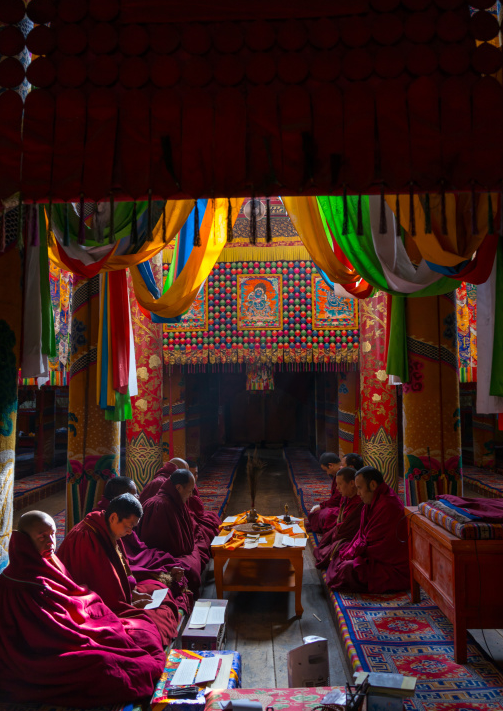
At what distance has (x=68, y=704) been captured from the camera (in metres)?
2.62

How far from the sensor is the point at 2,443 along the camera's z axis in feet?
9.85

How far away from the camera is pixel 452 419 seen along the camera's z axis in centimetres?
504

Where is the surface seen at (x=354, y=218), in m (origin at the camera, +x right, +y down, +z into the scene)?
(0.68, -0.90, 3.53)

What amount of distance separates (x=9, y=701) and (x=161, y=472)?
396 centimetres

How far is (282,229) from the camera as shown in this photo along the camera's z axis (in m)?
9.09

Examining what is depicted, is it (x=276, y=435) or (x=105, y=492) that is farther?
(x=276, y=435)

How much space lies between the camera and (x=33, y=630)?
2.70m

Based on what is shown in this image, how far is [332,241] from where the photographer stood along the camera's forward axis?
434 centimetres

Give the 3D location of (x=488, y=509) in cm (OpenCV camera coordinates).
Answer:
(161, 104, 362)

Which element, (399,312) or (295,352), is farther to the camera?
(295,352)

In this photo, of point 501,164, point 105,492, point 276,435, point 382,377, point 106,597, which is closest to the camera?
point 501,164

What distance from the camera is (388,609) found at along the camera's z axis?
13.6ft

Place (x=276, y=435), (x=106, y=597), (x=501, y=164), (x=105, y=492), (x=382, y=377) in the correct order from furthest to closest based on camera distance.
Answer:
1. (x=276, y=435)
2. (x=382, y=377)
3. (x=105, y=492)
4. (x=106, y=597)
5. (x=501, y=164)

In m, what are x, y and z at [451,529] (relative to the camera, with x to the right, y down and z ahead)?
(1.26, 1.10, 3.38)

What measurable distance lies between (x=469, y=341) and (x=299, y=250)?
311 cm

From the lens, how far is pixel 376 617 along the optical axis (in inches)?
157

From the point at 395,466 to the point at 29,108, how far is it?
6739mm

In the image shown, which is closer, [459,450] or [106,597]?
[106,597]

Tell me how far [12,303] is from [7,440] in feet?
2.58

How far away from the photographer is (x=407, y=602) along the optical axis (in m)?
4.27

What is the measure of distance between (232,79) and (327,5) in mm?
624

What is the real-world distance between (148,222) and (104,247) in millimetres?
432
